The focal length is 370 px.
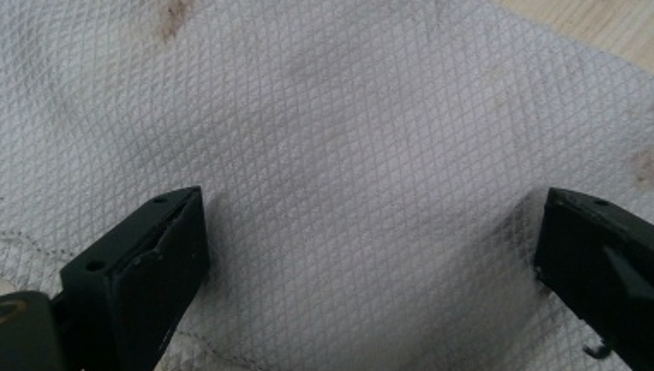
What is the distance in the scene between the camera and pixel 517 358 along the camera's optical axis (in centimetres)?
10.0

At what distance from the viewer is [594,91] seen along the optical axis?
0.10 meters

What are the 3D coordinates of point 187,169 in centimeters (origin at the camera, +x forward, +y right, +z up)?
(10.8, -4.0, 0.5)

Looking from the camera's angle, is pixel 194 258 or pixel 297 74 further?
pixel 297 74

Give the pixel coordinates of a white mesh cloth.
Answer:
(344,126)

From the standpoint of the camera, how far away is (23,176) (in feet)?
0.37

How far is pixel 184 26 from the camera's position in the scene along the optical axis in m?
0.11

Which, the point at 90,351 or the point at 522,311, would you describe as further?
the point at 522,311

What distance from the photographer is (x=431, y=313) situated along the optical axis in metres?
0.10

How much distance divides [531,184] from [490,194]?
0.01m

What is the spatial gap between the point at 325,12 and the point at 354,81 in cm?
2.2

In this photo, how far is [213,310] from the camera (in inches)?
3.75

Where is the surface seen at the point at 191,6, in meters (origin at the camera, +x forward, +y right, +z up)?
(0.110, -0.040, 0.053)

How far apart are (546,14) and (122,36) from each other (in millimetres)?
124

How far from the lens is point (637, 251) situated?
6.4 centimetres

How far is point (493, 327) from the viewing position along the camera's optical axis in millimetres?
100

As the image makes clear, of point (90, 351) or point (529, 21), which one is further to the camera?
point (529, 21)
